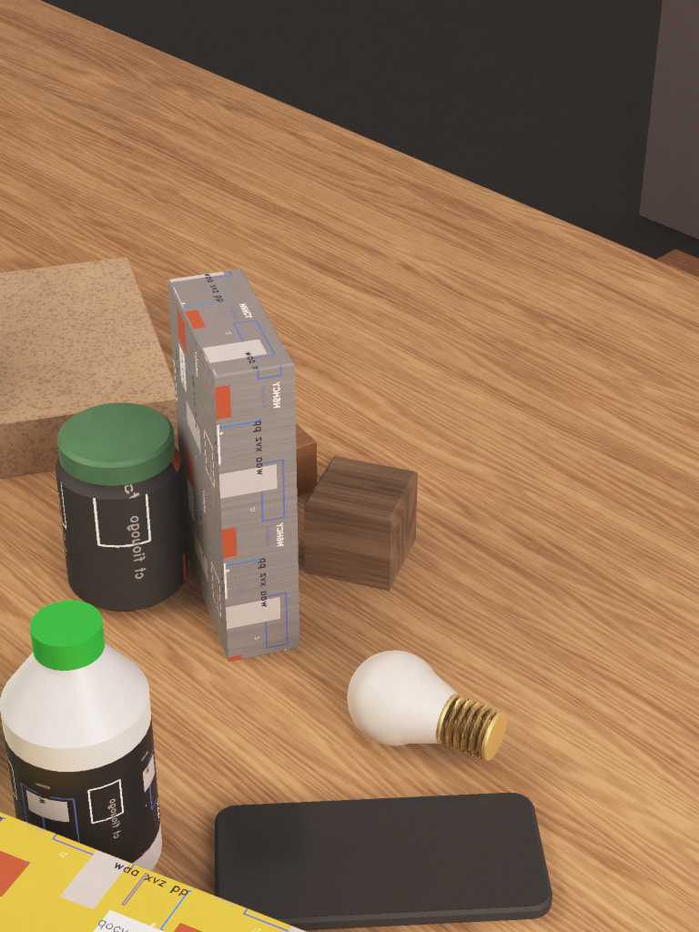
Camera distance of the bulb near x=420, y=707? About 82 cm.
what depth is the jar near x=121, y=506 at About 88 cm.
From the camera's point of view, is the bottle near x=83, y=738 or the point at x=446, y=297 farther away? The point at x=446, y=297.
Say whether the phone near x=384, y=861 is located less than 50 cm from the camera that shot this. No.
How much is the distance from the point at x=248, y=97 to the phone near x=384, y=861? About 90 cm.
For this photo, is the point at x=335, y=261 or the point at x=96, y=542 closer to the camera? The point at x=96, y=542.
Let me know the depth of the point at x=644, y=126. About 319 cm.
